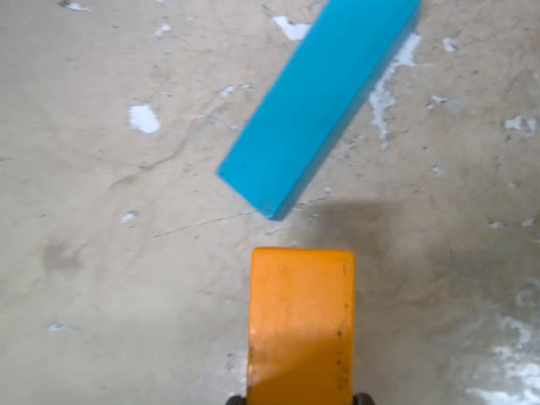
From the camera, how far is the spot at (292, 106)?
About 12.7 centimetres
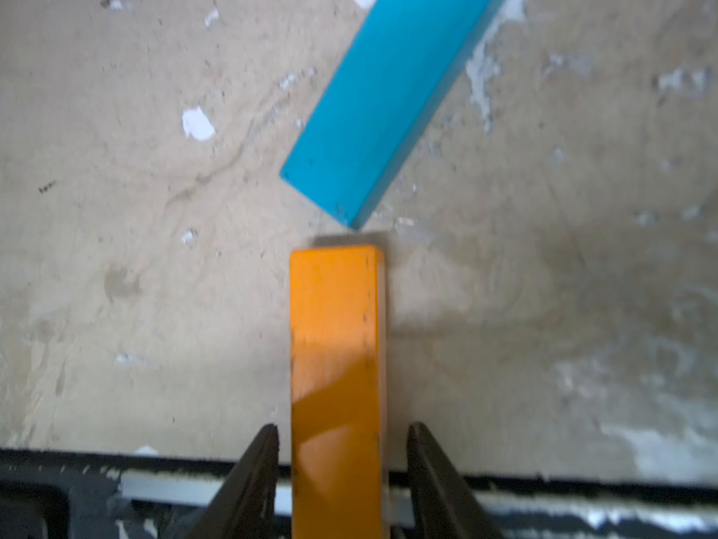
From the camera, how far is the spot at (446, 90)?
About 9.4 centimetres
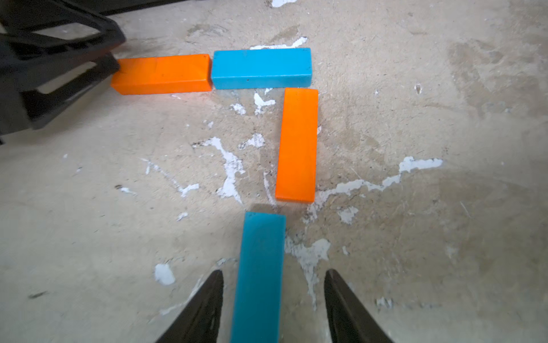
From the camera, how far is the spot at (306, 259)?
About 13.9 centimetres
